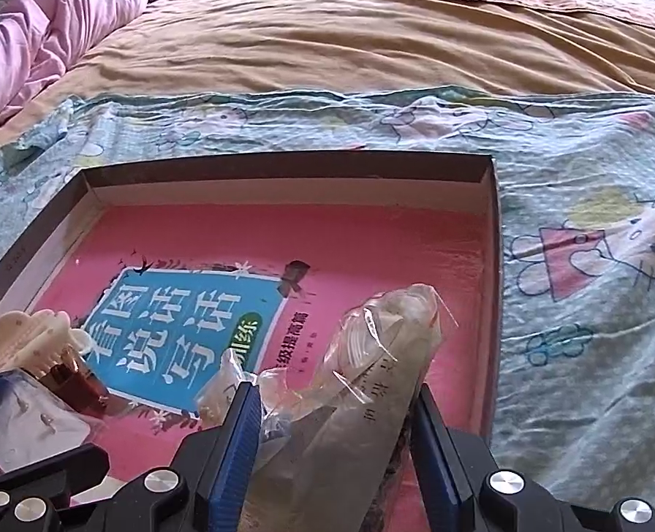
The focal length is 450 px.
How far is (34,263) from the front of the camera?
10.89 inches

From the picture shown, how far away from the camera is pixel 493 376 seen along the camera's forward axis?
13.7cm

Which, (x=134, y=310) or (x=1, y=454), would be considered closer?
(x=1, y=454)

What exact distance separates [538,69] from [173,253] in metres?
0.348

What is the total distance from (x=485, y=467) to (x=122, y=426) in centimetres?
17.3

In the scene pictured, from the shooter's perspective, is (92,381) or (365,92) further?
(365,92)

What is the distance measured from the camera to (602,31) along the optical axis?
39.9cm

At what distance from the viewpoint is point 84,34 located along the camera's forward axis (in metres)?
0.825

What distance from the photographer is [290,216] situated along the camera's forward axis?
0.270m

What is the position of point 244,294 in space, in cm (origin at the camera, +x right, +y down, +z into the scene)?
(-4.3, 1.5, 22.9)

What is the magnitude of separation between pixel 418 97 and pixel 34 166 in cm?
44.3

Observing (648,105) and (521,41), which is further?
(521,41)

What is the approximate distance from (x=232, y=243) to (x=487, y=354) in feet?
0.546

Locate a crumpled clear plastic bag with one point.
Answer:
(367, 383)

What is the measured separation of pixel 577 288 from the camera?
0.188 meters

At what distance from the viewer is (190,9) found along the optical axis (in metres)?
0.881

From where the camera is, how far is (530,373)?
0.168m

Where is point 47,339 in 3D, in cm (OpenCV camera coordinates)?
(-14.9, 3.7, 20.2)
